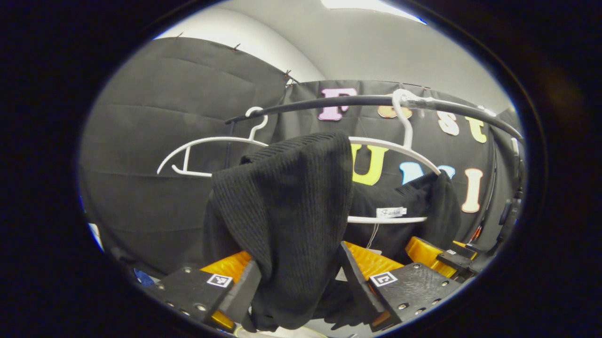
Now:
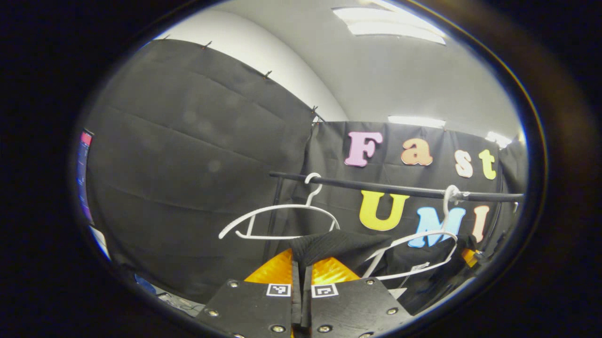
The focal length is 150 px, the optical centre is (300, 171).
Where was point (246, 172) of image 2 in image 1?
[217, 135]
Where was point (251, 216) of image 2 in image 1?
[185, 148]
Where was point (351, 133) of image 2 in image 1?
[324, 90]
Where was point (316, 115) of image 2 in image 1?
[290, 78]
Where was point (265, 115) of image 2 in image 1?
[234, 81]
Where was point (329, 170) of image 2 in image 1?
[303, 125]
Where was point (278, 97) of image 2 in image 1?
[247, 64]
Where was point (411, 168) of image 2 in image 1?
[389, 121]
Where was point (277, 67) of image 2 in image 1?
[248, 39]
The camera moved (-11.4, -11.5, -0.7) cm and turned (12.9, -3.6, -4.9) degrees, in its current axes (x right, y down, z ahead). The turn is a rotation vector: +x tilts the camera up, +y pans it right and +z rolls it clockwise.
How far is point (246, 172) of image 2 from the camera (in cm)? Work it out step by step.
Match in image 1: (217, 135)
Lens distortion: too large to triangulate
Estimated depth ≈ 88.0 cm
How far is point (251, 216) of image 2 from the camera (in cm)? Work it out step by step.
Match in image 1: (185, 148)
Lens distortion: too large to triangulate
Estimated depth ≈ 26.3 cm
